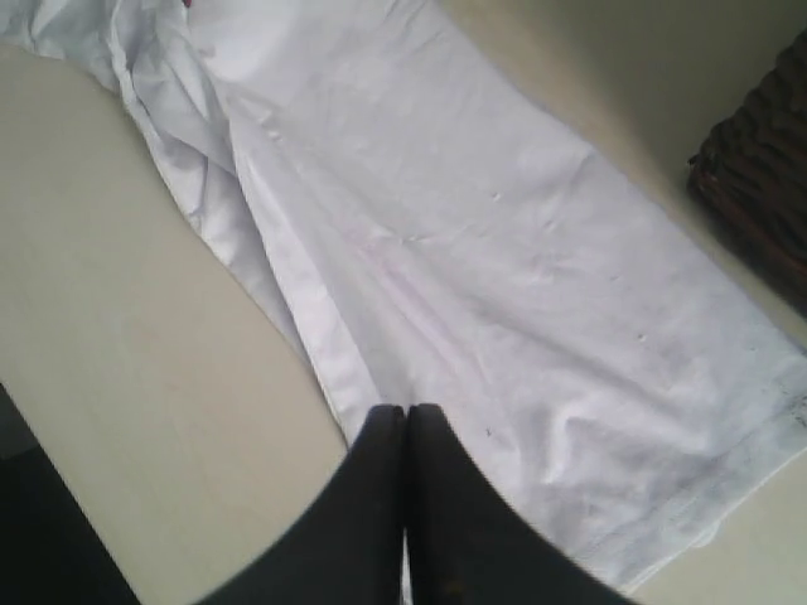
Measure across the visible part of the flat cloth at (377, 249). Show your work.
True span ≈ 18.9 cm
Endpoints: (287, 340), (527, 100)
Apparent span = √((527 - 287)² + (340 - 100)²) = 339 px
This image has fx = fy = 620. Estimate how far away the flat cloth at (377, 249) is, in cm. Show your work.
Distance = focal length · true span / apparent span = 620 · 18.9 / 339 = 34.6 cm
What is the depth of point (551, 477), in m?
0.308
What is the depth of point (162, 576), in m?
0.320
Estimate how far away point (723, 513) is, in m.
0.299
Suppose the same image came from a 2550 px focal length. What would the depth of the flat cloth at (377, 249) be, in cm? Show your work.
Distance = focal length · true span / apparent span = 2550 · 18.9 / 339 = 142.2 cm
